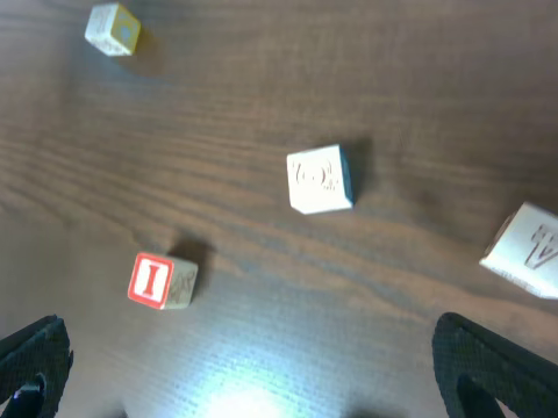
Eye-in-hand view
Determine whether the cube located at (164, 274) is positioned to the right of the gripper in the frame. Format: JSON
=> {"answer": false}
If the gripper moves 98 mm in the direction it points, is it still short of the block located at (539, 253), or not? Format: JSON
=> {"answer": false}
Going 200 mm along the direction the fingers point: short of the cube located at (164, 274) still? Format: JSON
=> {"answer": false}
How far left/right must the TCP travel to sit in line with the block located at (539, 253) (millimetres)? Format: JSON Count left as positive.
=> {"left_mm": -126}
